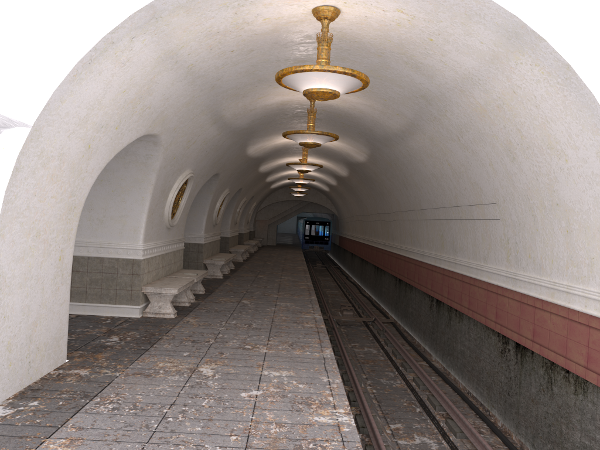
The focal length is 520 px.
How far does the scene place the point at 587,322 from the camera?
537cm

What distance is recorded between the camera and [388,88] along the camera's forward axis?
25.5 ft

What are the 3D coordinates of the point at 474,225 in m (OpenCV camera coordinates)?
(2.90, 0.00, 8.60)

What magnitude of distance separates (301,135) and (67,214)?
4.33 meters

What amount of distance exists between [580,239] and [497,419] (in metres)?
3.39

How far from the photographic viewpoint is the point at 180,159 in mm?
9198

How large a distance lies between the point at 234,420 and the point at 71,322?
460cm

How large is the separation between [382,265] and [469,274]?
8572 mm

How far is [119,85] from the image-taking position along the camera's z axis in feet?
17.2

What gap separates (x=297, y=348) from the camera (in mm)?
7154

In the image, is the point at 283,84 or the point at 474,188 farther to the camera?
the point at 474,188

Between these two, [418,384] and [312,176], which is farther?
[312,176]

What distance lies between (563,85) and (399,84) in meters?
3.00

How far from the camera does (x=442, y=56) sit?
5.86 metres

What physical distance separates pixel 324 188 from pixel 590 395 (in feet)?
78.7

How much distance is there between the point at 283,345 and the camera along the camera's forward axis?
7.27m

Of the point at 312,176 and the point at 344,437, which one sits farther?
the point at 312,176

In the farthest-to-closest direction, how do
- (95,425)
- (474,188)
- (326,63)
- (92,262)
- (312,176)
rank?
1. (312,176)
2. (92,262)
3. (474,188)
4. (326,63)
5. (95,425)

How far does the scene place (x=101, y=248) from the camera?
8668mm

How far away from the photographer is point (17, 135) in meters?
6.62

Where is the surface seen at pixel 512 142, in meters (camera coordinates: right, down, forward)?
(2.54, -0.98, 6.21)

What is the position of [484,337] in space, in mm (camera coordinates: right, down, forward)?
(2986, 1822, 8394)

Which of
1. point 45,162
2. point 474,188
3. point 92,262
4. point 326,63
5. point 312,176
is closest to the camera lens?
point 45,162
